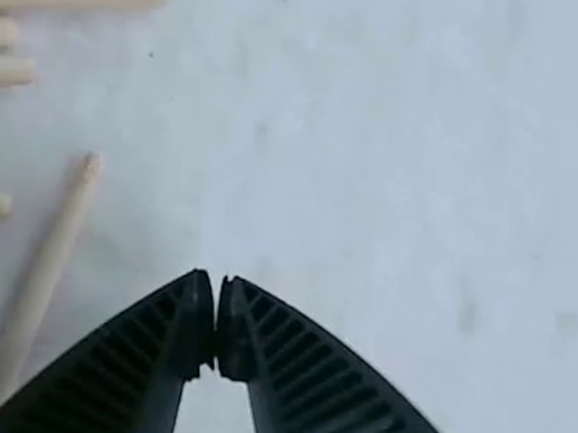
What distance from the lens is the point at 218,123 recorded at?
6.53 inches

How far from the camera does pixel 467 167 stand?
198 millimetres

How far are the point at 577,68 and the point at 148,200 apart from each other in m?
0.144

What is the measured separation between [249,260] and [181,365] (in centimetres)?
5.5

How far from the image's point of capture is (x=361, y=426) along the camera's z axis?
0.094 meters

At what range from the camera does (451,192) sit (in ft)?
0.641

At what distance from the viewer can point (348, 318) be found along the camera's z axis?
18.0 cm

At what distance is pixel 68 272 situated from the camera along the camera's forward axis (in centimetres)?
15.0

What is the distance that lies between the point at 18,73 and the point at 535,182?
15.1 centimetres

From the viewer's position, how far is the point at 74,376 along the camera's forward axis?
0.102 metres

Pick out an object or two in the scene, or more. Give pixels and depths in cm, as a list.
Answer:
- table [484, 83]: 20.1 cm
- stray chopstick [28, 296]: 14.5 cm

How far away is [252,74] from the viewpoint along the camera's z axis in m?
0.170

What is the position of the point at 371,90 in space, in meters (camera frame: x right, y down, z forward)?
(0.023, -0.035, 0.185)

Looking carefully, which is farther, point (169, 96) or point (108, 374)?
point (169, 96)

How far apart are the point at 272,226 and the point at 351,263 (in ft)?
0.082

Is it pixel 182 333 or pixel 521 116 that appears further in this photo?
pixel 521 116

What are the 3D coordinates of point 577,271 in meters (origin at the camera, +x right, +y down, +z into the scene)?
(0.090, 0.017, 0.213)
